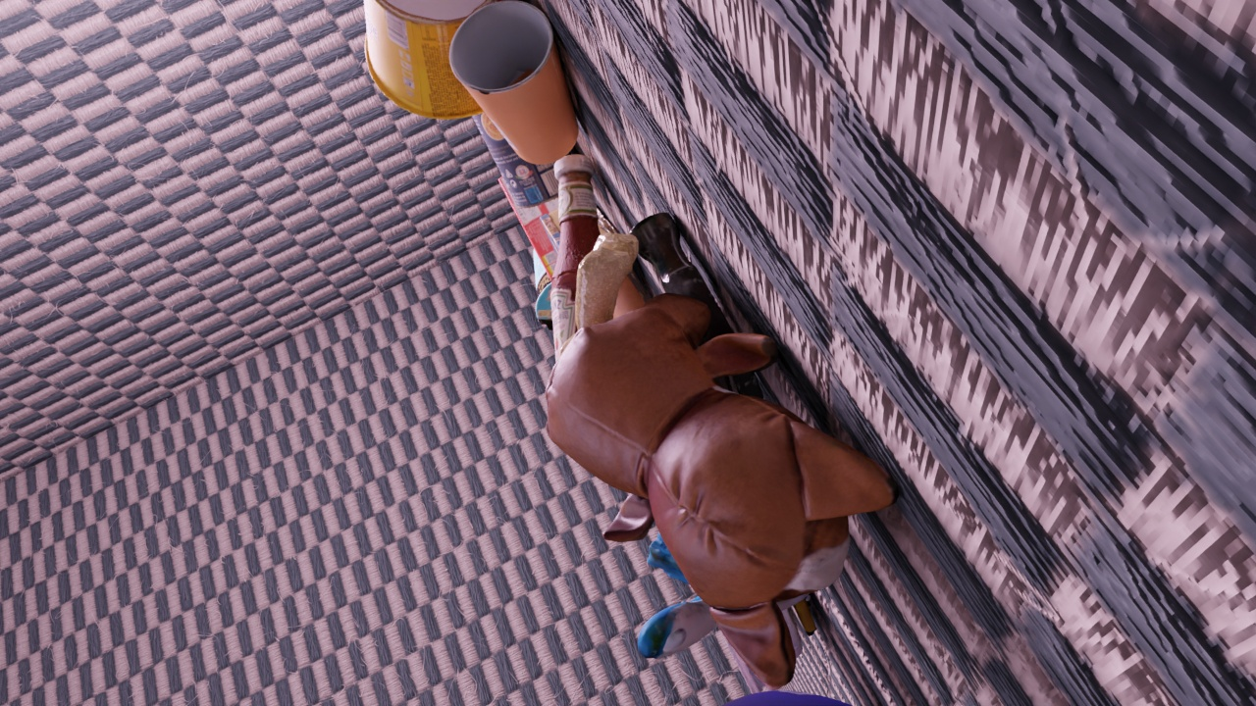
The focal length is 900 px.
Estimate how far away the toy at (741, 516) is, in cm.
46.3
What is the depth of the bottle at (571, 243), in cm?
77.5
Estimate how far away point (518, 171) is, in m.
0.825
